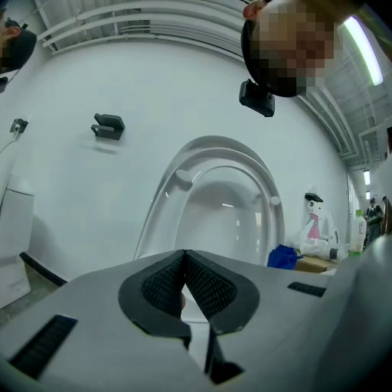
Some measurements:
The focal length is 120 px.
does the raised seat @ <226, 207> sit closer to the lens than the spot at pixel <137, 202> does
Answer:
Yes
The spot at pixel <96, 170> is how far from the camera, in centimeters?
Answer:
49.3 cm
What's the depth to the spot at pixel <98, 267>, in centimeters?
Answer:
44.0 cm
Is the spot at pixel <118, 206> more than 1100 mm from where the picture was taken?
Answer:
No
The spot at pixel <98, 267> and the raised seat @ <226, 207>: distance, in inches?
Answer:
28.1 in
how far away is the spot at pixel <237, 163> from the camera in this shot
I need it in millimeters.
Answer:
308 mm
